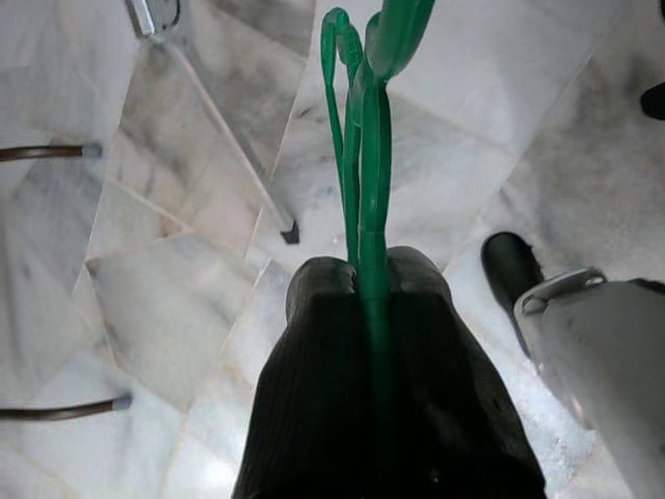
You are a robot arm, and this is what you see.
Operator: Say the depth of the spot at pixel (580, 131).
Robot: Roughly 56.7 cm
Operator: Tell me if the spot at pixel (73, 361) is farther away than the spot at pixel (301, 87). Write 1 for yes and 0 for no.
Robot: 1
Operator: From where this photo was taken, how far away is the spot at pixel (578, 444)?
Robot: Roughly 58.0 cm
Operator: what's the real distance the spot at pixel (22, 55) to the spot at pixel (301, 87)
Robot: Roughly 58.1 cm
